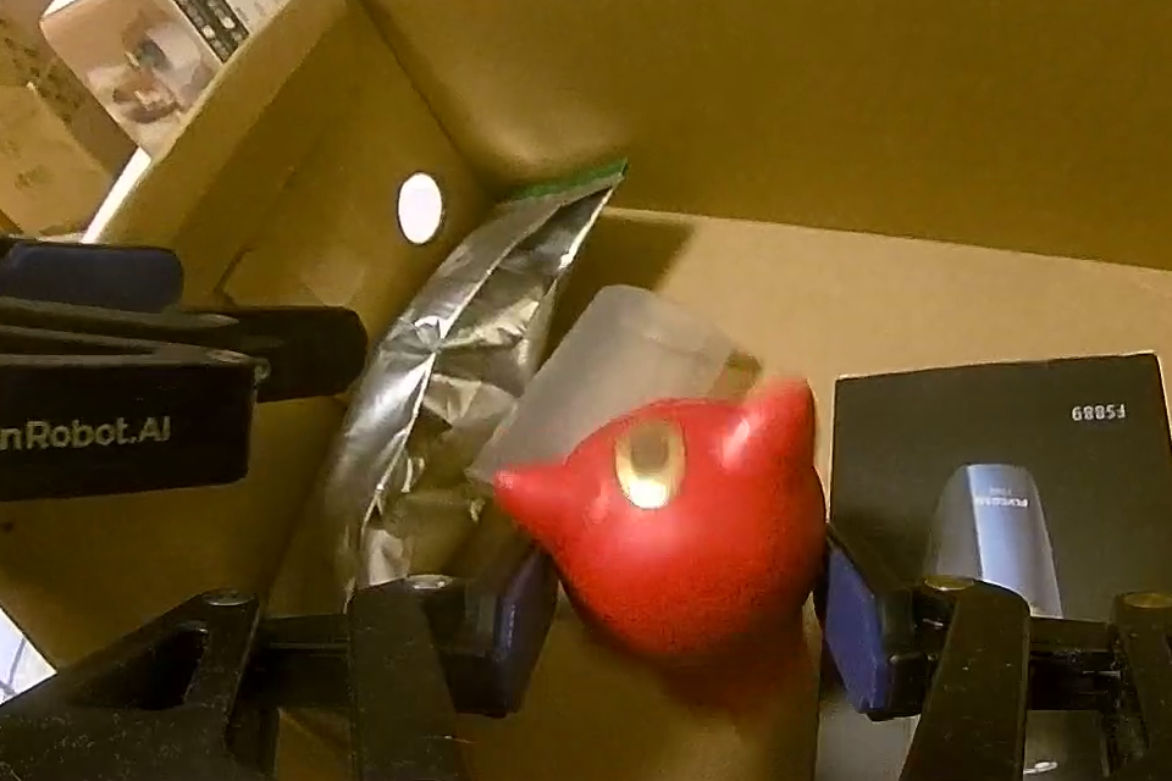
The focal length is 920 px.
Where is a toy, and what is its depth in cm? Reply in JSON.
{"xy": [678, 524], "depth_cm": 11.4}
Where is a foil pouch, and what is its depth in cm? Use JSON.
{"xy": [393, 507], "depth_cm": 22.3}
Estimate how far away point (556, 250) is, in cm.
27.1
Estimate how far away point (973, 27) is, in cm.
20.2
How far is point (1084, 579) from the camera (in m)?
0.166
